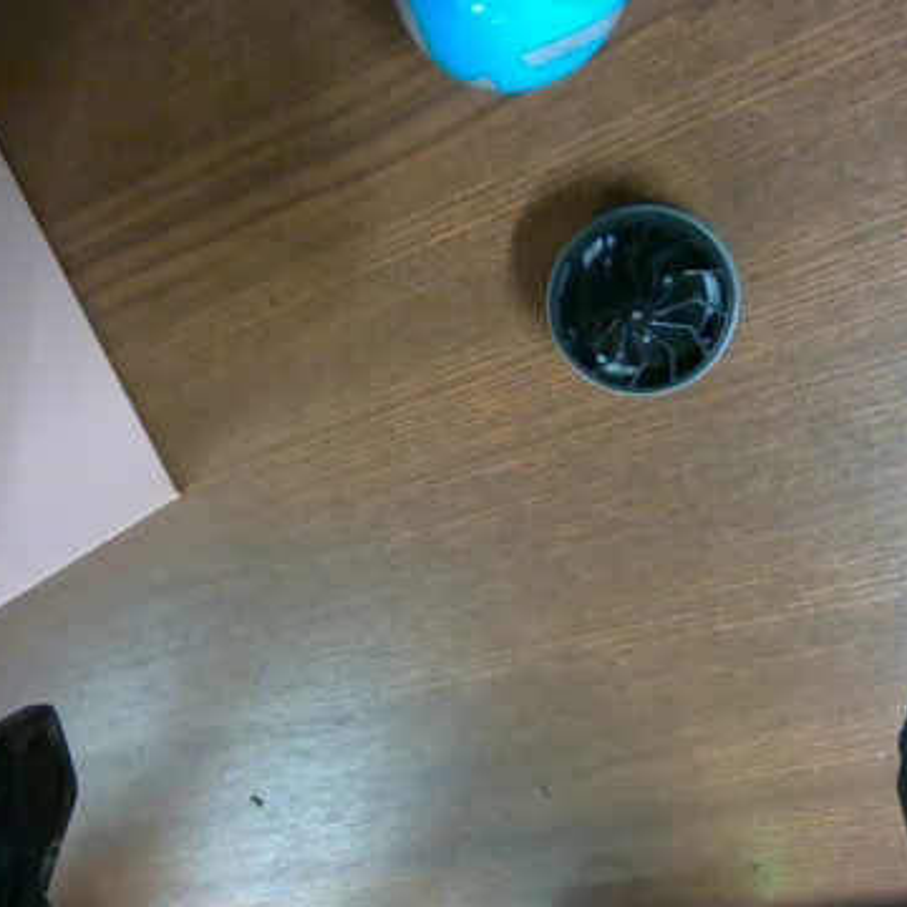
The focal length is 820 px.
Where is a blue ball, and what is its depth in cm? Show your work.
Pixel: (507, 46)
Opposite edges: (422, 46), (600, 46)
Size in pixels = 600 - 422 = 178 px
True size ≈ 4.5 cm
Distance from the camera = focal length × true size / size in pixels = 820 × 4.5 / 178 = 20.7 cm
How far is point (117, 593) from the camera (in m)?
0.35
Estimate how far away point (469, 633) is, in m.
0.31
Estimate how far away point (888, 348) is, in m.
0.24
